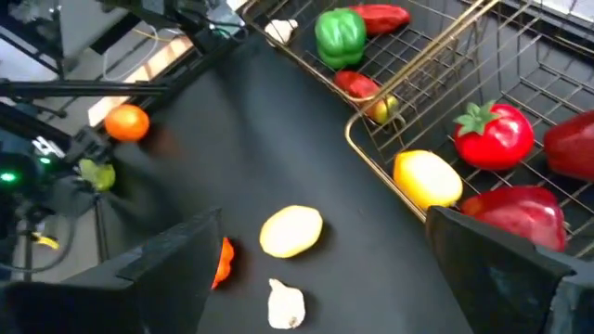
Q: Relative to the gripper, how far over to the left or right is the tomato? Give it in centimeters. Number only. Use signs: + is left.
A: -17.7
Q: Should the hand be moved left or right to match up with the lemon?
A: right
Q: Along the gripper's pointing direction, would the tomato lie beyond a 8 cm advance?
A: yes
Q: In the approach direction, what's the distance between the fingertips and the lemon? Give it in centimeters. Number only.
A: 18.7
